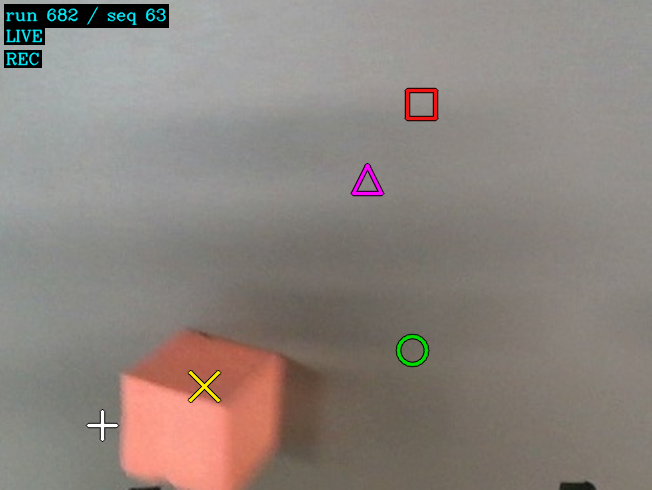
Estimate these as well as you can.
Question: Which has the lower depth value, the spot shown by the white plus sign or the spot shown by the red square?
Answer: The spot shown by the red square

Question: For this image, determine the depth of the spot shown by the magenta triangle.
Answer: 34.3 cm

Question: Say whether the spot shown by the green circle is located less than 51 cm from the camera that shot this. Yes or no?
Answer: Yes

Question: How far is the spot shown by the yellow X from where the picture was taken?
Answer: 33.8 cm

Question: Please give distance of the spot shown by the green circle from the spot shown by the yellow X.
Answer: 11.0 cm

